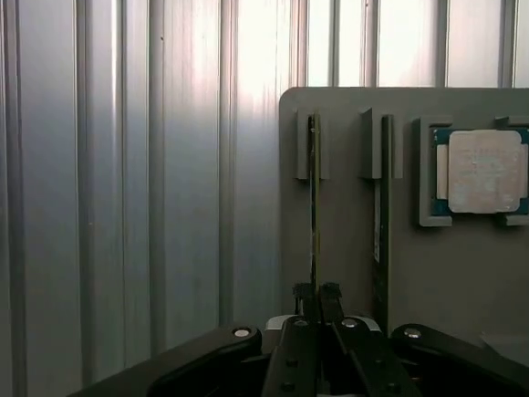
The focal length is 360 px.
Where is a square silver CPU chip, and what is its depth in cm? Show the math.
Position in the image: (487, 159)
Edge pixels: (487, 130), (487, 213)
Size in the image = 213 − 130 = 83 px
Actual size ≈ 4.3 cm
Depth = focal length × actual size / size in the image = 360 × 4.3 / 83 = 18.7 cm
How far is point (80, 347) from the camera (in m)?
0.20
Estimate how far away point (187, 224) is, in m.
0.20
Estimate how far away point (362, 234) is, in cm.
19.7
